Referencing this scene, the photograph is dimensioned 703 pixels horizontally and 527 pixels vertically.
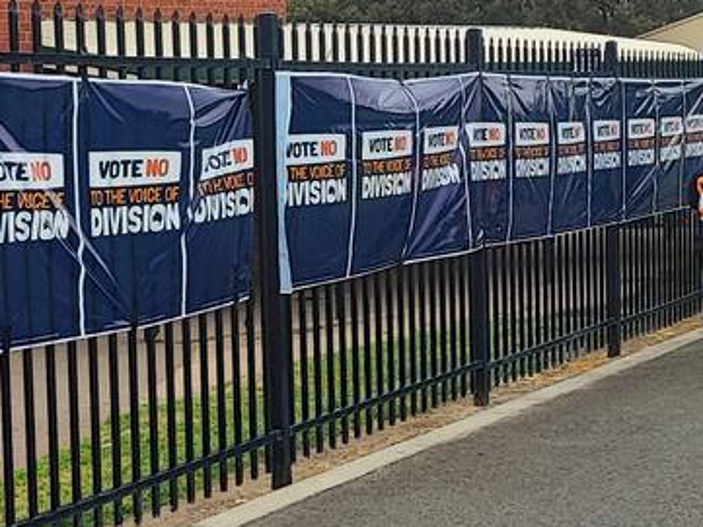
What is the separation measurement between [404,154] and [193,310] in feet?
7.20

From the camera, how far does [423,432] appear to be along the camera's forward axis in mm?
8768

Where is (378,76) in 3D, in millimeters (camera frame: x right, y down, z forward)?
(155, -1068, 8343)

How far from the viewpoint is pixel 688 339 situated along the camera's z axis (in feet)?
41.1

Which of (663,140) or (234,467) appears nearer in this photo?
(234,467)

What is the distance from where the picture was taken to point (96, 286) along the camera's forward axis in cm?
604

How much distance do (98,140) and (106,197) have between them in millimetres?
250

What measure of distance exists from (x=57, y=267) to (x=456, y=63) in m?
4.19

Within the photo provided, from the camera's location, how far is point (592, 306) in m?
11.5

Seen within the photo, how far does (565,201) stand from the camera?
10.7 m

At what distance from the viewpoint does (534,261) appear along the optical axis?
1040 cm

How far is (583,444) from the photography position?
8366mm

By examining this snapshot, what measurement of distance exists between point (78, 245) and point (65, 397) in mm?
5246

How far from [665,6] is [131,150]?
191 ft

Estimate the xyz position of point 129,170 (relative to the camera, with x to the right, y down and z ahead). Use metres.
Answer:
(-0.96, -0.40, 6.24)

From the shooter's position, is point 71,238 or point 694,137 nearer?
point 71,238

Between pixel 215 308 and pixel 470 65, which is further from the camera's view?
pixel 470 65

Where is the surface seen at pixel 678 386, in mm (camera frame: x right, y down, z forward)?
(2245, 843, 10229)

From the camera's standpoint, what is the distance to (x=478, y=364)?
380 inches

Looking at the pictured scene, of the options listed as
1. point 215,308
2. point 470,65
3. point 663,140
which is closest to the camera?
point 215,308

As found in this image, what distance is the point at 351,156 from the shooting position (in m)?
7.94

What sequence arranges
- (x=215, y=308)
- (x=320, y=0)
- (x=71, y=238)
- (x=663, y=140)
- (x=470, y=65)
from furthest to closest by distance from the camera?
1. (x=320, y=0)
2. (x=663, y=140)
3. (x=470, y=65)
4. (x=215, y=308)
5. (x=71, y=238)

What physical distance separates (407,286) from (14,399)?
3.47 metres
